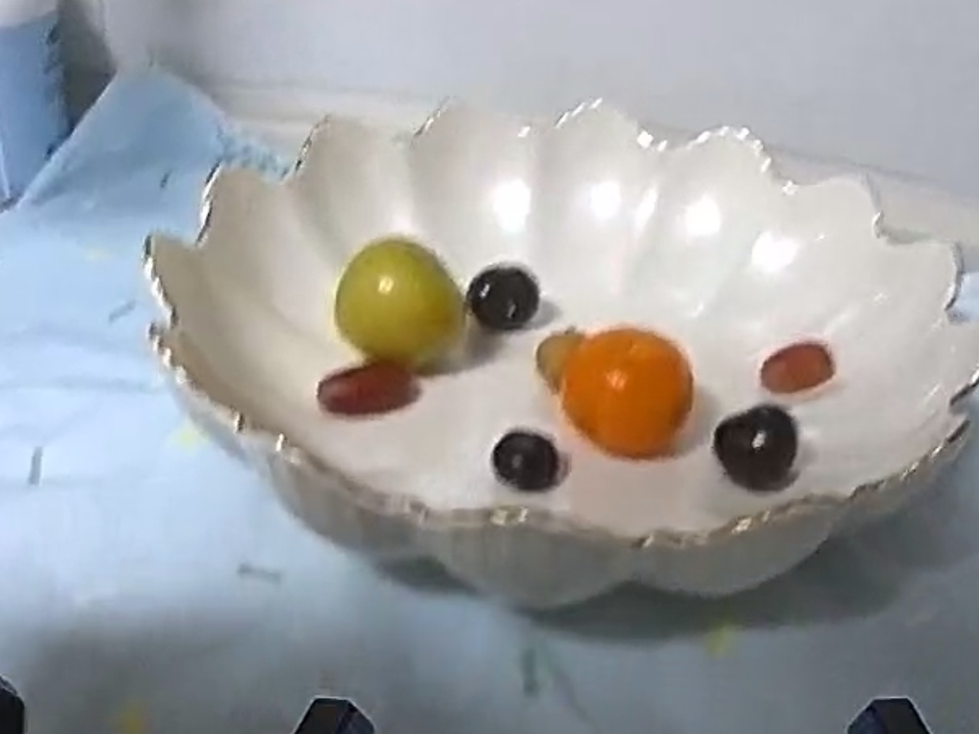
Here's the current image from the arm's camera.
### Judging by the image, how wide do you think the green fruit is? No need to be exact.
Best guess: 47 mm.

### what's the real distance the green fruit located at x=393, y=301 to the white scalloped bowl located at x=690, y=241
No need to be exact.
Best guess: 144 mm.

### How far is the light blue cloth from where the picture was taken? No need to be exact.
Maybe 291 mm.

